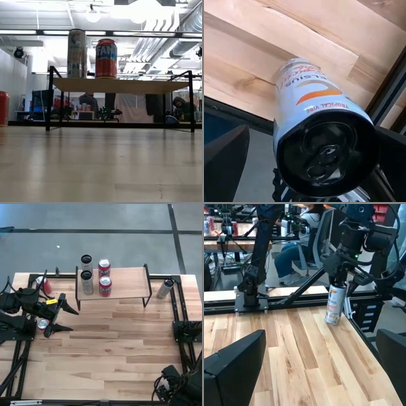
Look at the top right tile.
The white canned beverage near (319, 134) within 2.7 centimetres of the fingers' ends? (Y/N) Y
